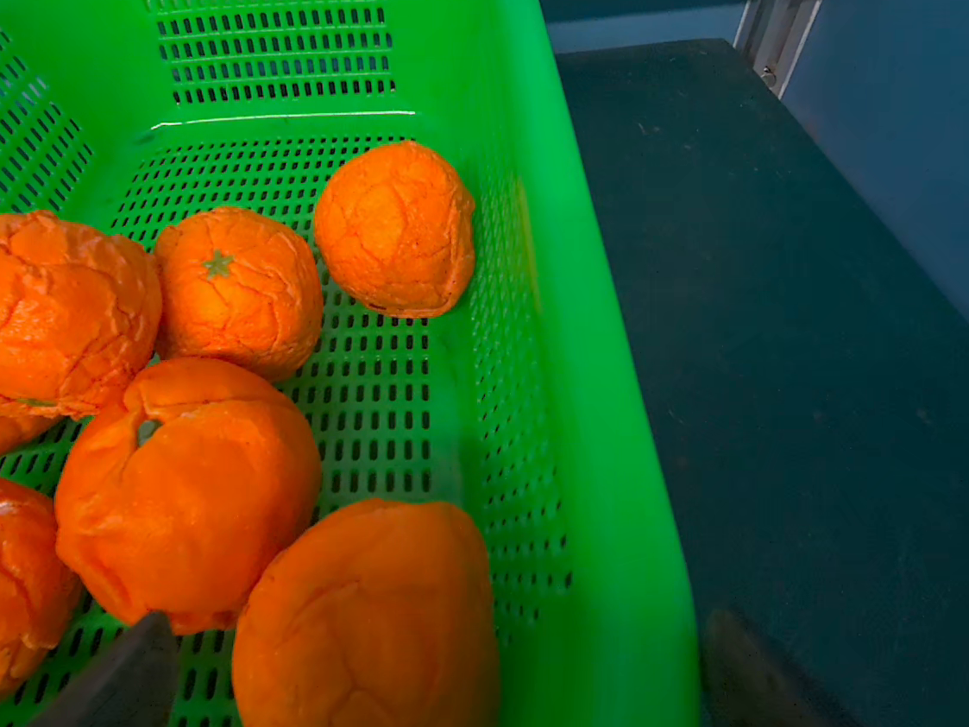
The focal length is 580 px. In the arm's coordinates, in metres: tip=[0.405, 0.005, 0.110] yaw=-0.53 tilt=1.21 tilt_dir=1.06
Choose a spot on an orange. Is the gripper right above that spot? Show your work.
Orange: at (365, 667)
Going straight down, the gripper lands at: (436, 701)
Gap right in the image ≈ -0.015 m
Gap up in the image ≈ 0.005 m
Image right, in the arm's axes = (cos(yaw), sin(yaw)) = (cos(-0.53), sin(-0.53)) = (0.863, -0.506)
Image up, in the arm's axes = (-sin(yaw), cos(yaw)) = (0.506, 0.863)
Move = gap right × image right + gap up × image up = -0.015 × (0.863, -0.506) + 0.005 × (0.506, 0.863) = (-0.010, 0.012) m
Target = tip + move = (0.405, 0.005) + (-0.010, 0.012) = (0.395, 0.017) m
Distance to move = √((-0.010)² + 0.012²) = 0.016 m
Lined up (within 0.02 m)? 0.016 < 0.02, so yes
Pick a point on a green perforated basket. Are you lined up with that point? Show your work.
Green perforated basket: at (152, 74)
Going straight down, the gripper lands at: (436, 701)
Gap right in the image ≈ -0.156 m
Gap up in the image ≈ 0.280 m
Image right, in the arm's axes = (cos(yaw), sin(yaw)) = (cos(-0.53), sin(-0.53)) = (0.863, -0.506)
Image up, in the arm's axes = (-sin(yaw), cos(yaw)) = (0.506, 0.863)
Move = gap right × image right + gap up × image up = -0.156 × (0.863, -0.506) + 0.280 × (0.506, 0.863) = (0.007, 0.321) m
Target = tip + move = (0.405, 0.005) + (0.007, 0.321) = (0.412, 0.326) m
Distance to move = √(0.007² + 0.321²) = 0.321 m
Lined up (within 0.02 m)? 0.321 ≥ 0.02, so no
